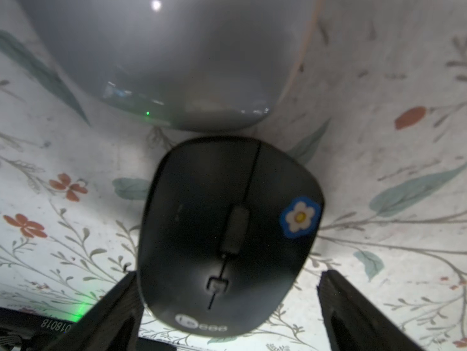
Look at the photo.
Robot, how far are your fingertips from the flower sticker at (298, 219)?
2 inches.

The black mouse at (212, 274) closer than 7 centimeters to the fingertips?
Yes

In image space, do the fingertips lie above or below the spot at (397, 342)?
Above.

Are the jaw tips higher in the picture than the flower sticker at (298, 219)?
No.

